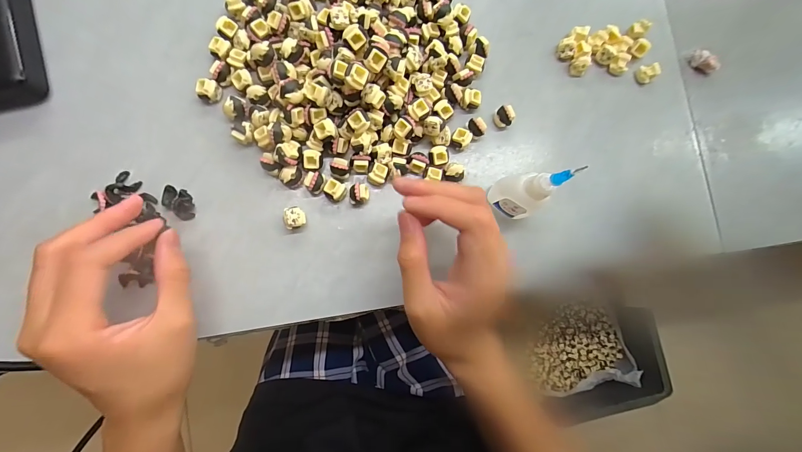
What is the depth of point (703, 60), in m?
0.305
